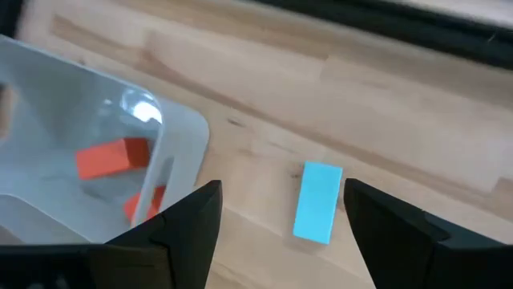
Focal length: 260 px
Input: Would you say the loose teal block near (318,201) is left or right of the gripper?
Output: Right.
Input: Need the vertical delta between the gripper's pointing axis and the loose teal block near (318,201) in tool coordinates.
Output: Down 59 millimeters.
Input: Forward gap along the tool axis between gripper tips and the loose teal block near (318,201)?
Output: About 82 millimeters.
